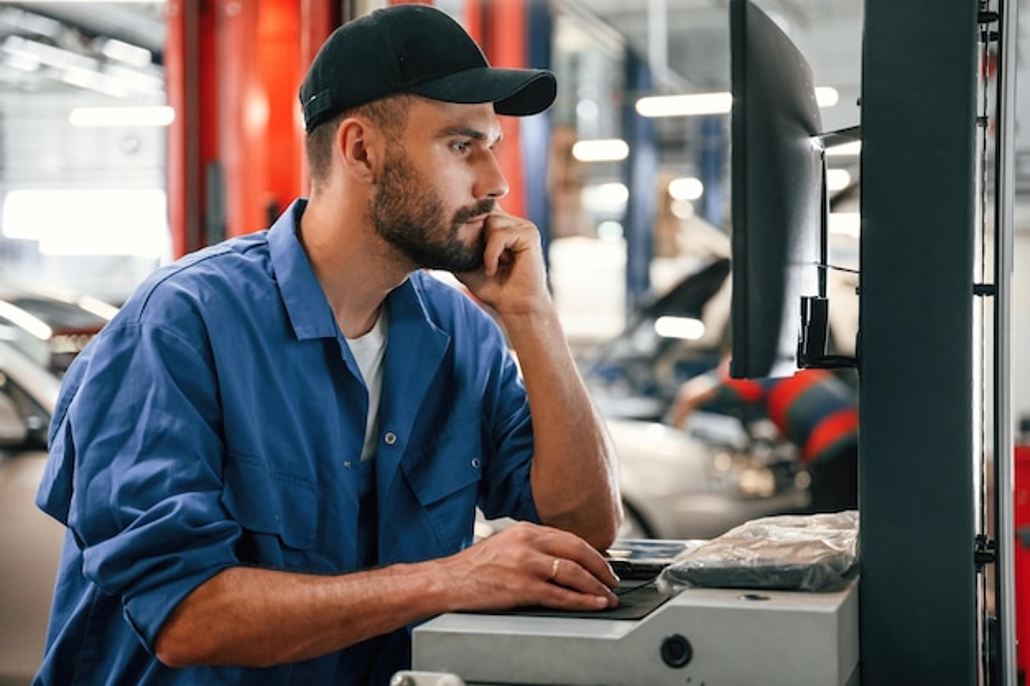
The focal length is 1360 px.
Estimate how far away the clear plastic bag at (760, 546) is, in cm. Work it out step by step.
Opposite edges: (664, 569), (858, 558)
Real size ≈ 18.0 cm
Size in pixels = sqrt((858 - 664)^2 + (569 - 558)^2) = 194 px
Depth = focal length * real size / size in pixels = 1360 * 18.0 / 194 = 126.2 cm
